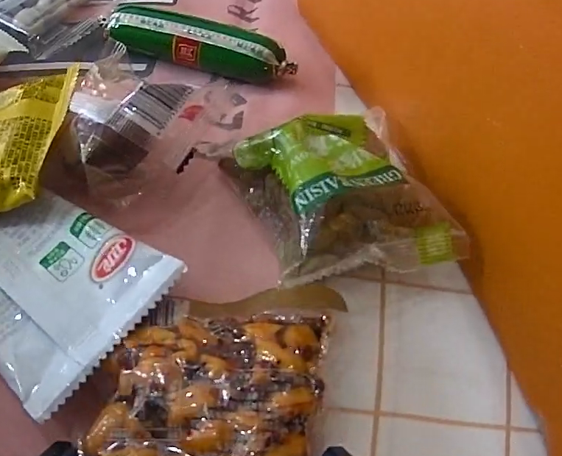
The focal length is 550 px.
Q1. From where this photo was taken, how far away is the green sausage located at <200, 46> (m)?
A1. Its depth is about 0.227 m.

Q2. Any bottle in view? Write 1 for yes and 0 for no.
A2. 0

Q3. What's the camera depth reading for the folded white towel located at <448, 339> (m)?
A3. This photo doesn't show any folded white towel.

